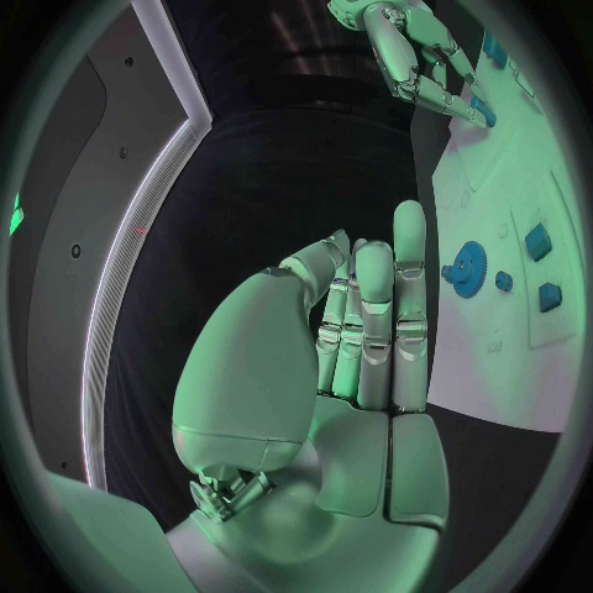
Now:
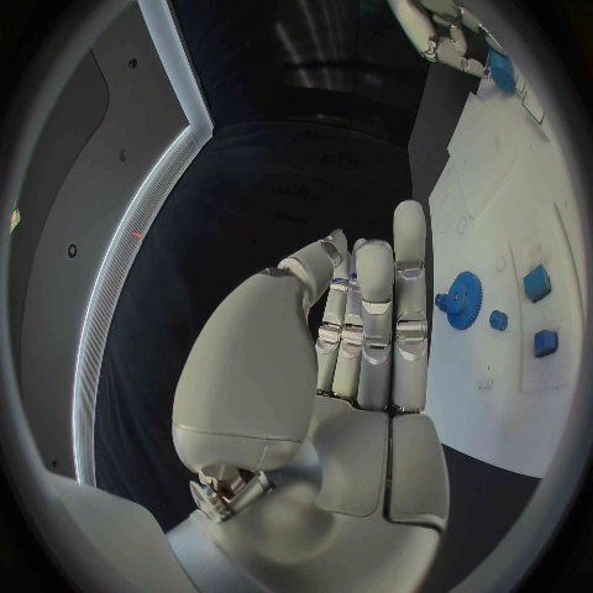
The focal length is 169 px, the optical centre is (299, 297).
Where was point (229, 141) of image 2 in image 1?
[229, 132]
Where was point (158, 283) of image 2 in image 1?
[163, 276]
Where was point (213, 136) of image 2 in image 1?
[212, 128]
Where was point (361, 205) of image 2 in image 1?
[364, 189]
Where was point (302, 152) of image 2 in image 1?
[303, 139]
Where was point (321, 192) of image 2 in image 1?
[324, 177]
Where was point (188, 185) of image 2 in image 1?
[189, 179]
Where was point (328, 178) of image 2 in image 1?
[330, 163]
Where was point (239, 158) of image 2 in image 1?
[239, 148]
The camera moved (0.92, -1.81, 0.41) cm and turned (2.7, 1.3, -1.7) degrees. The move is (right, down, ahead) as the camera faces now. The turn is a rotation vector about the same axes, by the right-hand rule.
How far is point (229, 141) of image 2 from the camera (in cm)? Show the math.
In image 1: (229, 132)
Lens distortion: too large to triangulate
Depth by eye ~ 112.3 cm
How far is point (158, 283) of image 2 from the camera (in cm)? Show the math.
In image 1: (163, 276)
Lens distortion: too large to triangulate
Depth by eye ~ 81.7 cm
